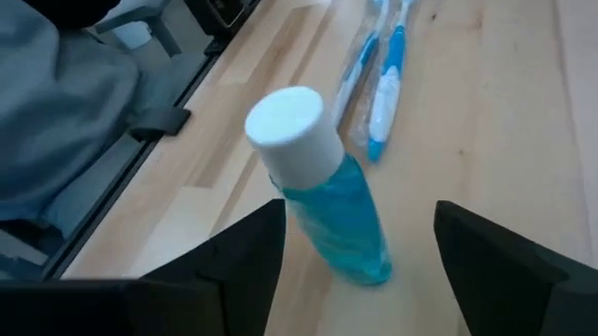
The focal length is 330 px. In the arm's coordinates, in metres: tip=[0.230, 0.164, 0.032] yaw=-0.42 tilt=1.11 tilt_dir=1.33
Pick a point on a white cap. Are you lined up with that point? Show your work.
White cap: at (298, 143)
Spot straight below the gripper: (361, 213)
Error right in the image ≈ -0.004 m
Error up in the image ≈ -0.004 m
Image right, in the arm's axes = (cos(yaw), sin(yaw)) = (cos(-0.42), sin(-0.42)) = (0.913, -0.408)
Image up, in the arm's axes = (-sin(yaw), cos(yaw)) = (0.408, 0.913)
Move = error right × image right + error up × image up = -0.004 × (0.913, -0.408) + (-0.004) × (0.408, 0.913) = (-0.005, -0.002) m
Goal = tip + move = (0.230, 0.164) + (-0.005, -0.002) = (0.225, 0.162) m
Length of the move = √((-0.005)² + (-0.002)²) = 0.005 m
Lined up (within 0.02 m)? 0.005 < 0.02, so yes
